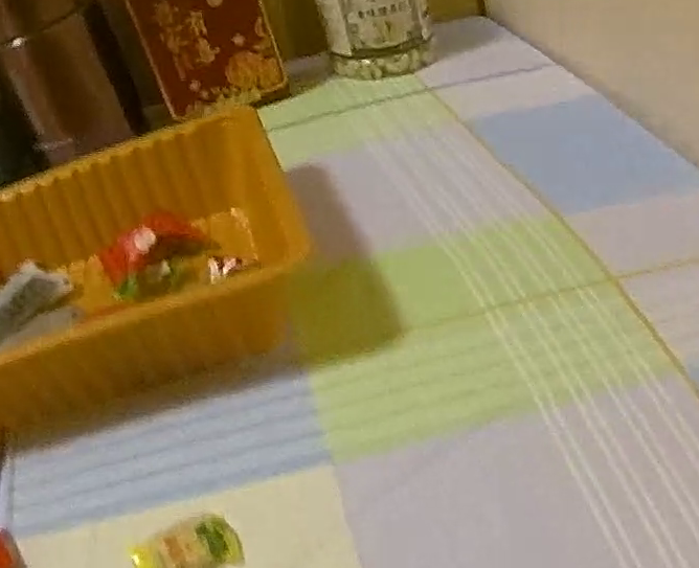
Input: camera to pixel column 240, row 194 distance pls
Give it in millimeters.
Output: 531 millimeters
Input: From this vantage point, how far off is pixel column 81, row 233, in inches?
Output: 20.6 inches
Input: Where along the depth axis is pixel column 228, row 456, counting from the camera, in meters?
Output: 0.358 meters
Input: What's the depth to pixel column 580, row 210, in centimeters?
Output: 46.8 centimeters
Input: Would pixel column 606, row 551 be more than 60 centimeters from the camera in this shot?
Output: No
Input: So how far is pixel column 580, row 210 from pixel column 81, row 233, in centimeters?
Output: 33.1 centimeters
